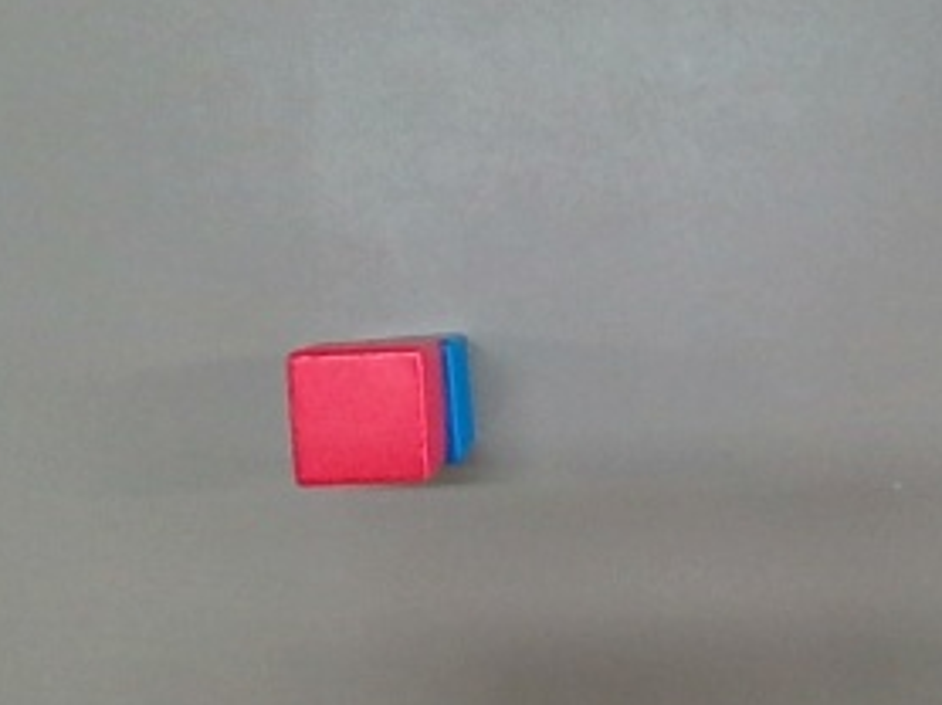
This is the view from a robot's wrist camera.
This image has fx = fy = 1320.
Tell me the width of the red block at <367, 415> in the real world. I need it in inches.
Around 2.2 inches
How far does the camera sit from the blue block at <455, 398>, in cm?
Around 52.6 centimetres
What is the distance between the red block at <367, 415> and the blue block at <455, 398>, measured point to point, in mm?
Around 61 millimetres
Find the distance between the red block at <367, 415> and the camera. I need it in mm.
Around 472 millimetres
